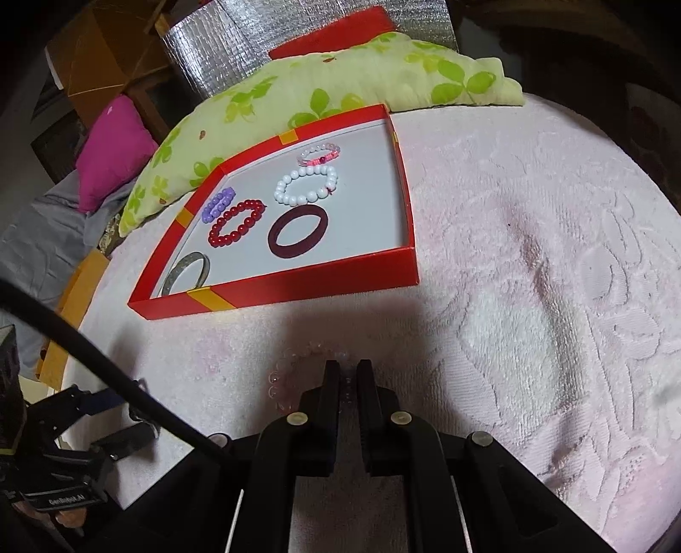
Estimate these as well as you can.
The surface at (x=409, y=344) and the surface at (x=371, y=483): which is further from the camera? -> the surface at (x=409, y=344)
Guess how far the surface at (x=294, y=329) is from the lens. Roughly is fine. -> ~6 in
the depth at the surface at (x=262, y=384)? Roughly is fine. -> ~5 in
Tell me how far it is between the surface at (x=371, y=483) and the surface at (x=409, y=344). Roughly is fine. -> ~3 in
how far away is the surface at (x=427, y=316) from the surface at (x=404, y=511)
Roughly is fine. -> ~4 in
